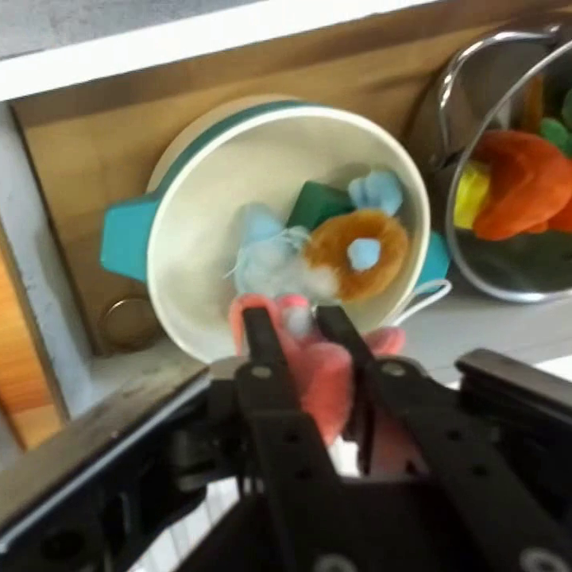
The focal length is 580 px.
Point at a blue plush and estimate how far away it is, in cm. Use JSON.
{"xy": [376, 189], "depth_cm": 25.1}
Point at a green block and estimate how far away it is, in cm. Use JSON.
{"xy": [323, 203], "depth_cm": 28.3}
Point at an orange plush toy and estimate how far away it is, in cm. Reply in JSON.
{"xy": [553, 191], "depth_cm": 26.0}
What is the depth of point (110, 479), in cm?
10.8
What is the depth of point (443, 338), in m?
0.28
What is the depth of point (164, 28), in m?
0.20
